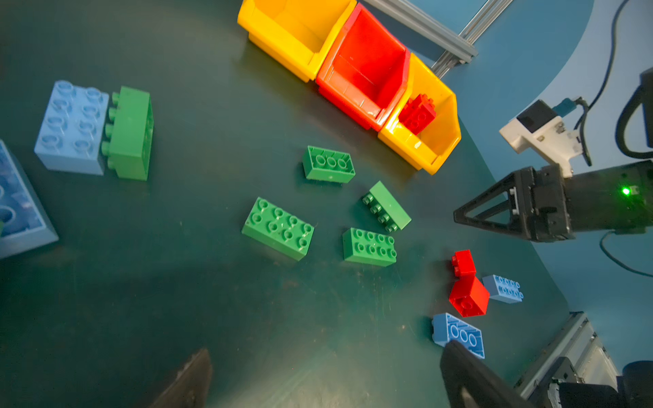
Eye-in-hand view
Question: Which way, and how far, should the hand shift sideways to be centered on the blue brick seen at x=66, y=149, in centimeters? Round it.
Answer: Roughly 18 centimeters left for the blue brick seen at x=66, y=149.

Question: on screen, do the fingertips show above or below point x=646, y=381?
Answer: In the photo, the fingertips are above point x=646, y=381.

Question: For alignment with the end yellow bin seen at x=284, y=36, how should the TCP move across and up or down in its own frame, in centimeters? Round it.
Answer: The sideways and vertical offset from the gripper's axis to the end yellow bin seen at x=284, y=36 is 4 centimeters left and 16 centimeters up.

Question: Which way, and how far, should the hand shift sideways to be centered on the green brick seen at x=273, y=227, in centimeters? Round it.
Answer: Roughly 4 centimeters left for the green brick seen at x=273, y=227.

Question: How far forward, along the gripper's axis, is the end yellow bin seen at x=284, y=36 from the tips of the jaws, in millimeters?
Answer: 317 millimeters forward.

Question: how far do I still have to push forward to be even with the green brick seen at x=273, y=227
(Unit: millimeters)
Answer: Around 130 millimeters forward.

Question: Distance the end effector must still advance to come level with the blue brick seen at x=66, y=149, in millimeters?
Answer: Around 108 millimeters forward.

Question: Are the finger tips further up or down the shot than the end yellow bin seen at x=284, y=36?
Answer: In the shot, the finger tips appear further down.

